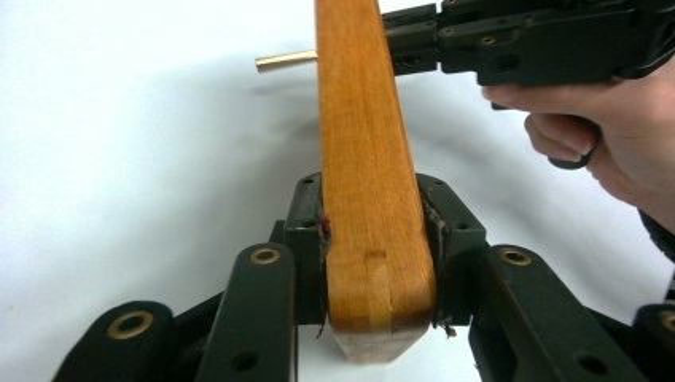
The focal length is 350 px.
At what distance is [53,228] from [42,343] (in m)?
0.050

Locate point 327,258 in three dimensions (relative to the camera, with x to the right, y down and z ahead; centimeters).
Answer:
(-0.2, 1.5, 7.8)

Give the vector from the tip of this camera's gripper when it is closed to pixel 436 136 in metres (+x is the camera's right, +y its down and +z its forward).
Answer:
(0.069, -0.046, 0.161)

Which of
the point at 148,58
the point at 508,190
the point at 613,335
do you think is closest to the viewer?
the point at 613,335

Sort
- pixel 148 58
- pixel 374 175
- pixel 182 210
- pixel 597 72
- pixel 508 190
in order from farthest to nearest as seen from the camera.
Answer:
1. pixel 508 190
2. pixel 148 58
3. pixel 182 210
4. pixel 597 72
5. pixel 374 175

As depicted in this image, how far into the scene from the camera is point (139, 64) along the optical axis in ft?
0.720

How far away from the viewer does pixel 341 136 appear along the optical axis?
3.69 inches

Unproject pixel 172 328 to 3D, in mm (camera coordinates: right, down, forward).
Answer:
(-29, 24, 61)

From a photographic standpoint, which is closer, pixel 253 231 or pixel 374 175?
pixel 374 175

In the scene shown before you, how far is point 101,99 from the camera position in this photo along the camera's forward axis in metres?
0.198

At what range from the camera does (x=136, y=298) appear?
0.502 ft

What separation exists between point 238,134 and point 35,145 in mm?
101

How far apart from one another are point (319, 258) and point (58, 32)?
0.804ft

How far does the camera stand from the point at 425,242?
7.9 centimetres

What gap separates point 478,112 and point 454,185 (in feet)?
0.316

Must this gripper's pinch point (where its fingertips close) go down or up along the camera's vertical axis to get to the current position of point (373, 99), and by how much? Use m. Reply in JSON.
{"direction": "up", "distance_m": 0.028}

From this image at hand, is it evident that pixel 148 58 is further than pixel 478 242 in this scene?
Yes

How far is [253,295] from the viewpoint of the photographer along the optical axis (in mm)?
63

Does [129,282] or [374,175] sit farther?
[129,282]

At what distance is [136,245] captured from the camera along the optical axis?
0.164m

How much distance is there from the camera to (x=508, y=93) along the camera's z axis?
16.8 cm

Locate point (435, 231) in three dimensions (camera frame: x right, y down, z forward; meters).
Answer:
(0.023, 0.009, 0.081)

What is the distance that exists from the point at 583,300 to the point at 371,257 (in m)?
0.229

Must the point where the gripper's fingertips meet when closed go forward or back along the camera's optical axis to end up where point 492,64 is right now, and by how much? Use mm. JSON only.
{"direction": "forward", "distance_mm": 40}

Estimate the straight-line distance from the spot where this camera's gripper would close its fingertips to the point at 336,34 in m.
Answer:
0.060

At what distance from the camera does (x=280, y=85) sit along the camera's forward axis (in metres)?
0.248

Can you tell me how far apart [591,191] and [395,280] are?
0.306m
